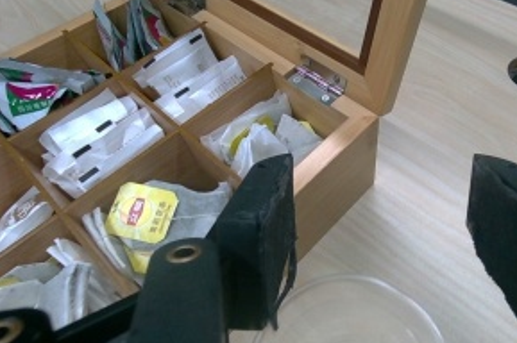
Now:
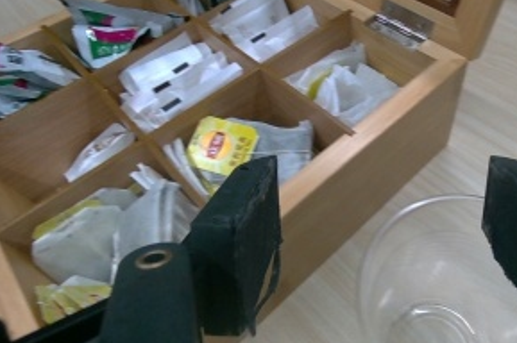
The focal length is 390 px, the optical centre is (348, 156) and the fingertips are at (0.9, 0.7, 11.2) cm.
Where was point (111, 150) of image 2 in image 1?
[30, 220]
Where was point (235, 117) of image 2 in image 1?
[156, 179]
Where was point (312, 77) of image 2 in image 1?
[233, 134]
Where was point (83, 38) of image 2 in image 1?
[1, 95]
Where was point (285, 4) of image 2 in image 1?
[212, 51]
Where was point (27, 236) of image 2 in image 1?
out of view
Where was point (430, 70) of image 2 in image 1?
[343, 127]
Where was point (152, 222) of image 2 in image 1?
[62, 307]
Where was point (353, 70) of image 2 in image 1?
[273, 126]
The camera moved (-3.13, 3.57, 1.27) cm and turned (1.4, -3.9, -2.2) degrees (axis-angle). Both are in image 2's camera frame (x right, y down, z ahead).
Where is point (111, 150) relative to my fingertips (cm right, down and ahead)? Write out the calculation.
Match in image 1: (30, 220)
Lens distortion: small
Corrected for the turn = (30, 220) rotated by (-1.4, 3.9, 2.2) degrees = (69, 215)
Shift in y = 215 - 150 = 65 px
Pixels from centre = 215 - 156 = 59 px
Depth = (focal length · move down - pixels from centre · move ahead) / shift = (390 · 3.57 - 59 · 1.27) / 65 = (1392.3 - 74.93) / 65 = 1317.37 / 65 = 20.3 cm
Right of the camera = (x - centre x) · depth / focal length = (111 - 348) · 20.3 / 390 = -12.3 cm
Down from the camera = (y - centre y) · depth / focal length = (150 - 156) · 20.3 / 390 = -0.3 cm
Offset = (right, down, depth) - fingertips = (-12.3, -0.3, 20.3) - (0.9, 0.7, 11.2) = (-13.2, -1.0, 9.1) cm
Between the fingers? no
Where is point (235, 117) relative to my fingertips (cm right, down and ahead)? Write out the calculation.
Match in image 1: (156, 179)
Lens distortion: small
Corrected for the turn = (156, 179) rotated by (-1.4, 3.9, 2.2) degrees = (187, 181)
Shift in y = 181 - 117 = 64 px
Pixels from centre = 181 - 156 = 25 px
Depth = (focal length · move down - pixels from centre · move ahead) / shift = (390 · 3.57 - 25 · 1.27) / 64 = (1392.3 - 31.75) / 64 = 1360.55 / 64 = 21.3 cm
Right of the camera = (x - centre x) · depth / focal length = (235 - 348) · 21.3 / 390 = -6.2 cm
Down from the camera = (y - centre y) · depth / focal length = (117 - 156) · 21.3 / 390 = -2.1 cm
Offset = (right, down, depth) - fingertips = (-6.2, -2.1, 21.3) - (0.9, 0.7, 11.2) = (-7.1, -2.8, 10.1) cm
Between the fingers? no
